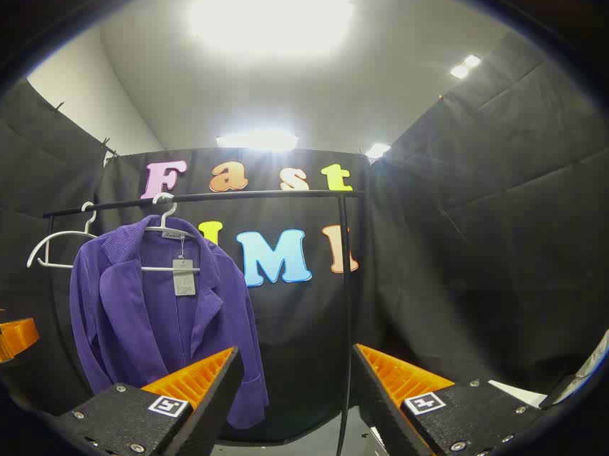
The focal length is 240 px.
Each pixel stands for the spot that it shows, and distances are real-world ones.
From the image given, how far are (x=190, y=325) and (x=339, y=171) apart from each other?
1340 mm

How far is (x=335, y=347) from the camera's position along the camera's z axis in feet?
3.363

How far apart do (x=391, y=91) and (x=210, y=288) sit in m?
3.012

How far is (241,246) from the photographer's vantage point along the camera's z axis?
1.112 meters

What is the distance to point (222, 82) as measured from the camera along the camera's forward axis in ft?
6.731

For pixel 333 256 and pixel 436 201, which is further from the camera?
pixel 333 256

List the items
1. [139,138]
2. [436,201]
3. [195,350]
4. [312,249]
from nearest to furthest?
1. [195,350]
2. [436,201]
3. [312,249]
4. [139,138]

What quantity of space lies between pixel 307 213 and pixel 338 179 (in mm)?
378

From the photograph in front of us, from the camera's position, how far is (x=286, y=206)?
1264 mm

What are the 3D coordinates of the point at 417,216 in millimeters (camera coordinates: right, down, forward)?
(543, -68, 1012)

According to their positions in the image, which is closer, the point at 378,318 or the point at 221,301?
the point at 221,301

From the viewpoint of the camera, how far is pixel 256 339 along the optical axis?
547mm

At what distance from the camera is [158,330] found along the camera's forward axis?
37.8 centimetres

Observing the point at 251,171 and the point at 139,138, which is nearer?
the point at 251,171

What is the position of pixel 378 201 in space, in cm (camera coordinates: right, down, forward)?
(44.5, -18.1, 132.1)

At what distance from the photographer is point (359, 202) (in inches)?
53.65

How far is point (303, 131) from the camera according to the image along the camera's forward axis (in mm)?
3152

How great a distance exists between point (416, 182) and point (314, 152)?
2.564ft

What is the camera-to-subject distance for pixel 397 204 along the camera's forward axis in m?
1.189

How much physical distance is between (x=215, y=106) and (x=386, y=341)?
10.806ft

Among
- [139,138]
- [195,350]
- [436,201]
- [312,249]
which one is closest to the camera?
[195,350]

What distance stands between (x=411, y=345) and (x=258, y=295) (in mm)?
752

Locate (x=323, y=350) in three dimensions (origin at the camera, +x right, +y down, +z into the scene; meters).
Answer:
(0.103, 0.696, 1.003)
